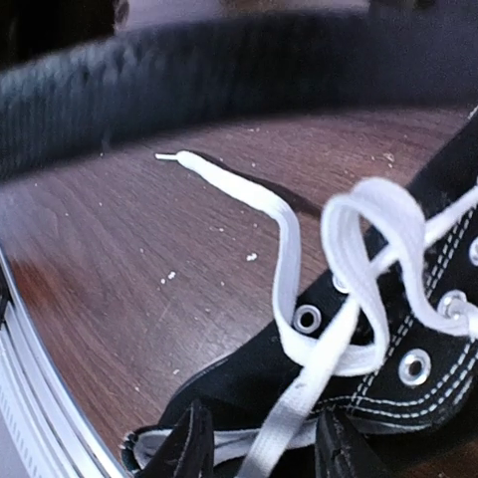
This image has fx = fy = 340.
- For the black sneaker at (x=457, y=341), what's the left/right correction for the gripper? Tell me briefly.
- 4.4 cm to the right to line up with the black sneaker at (x=457, y=341).
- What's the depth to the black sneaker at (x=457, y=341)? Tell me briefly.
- Close to 6.5 cm.
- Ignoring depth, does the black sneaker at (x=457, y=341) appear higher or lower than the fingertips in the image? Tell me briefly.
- The black sneaker at (x=457, y=341) is higher in the image.
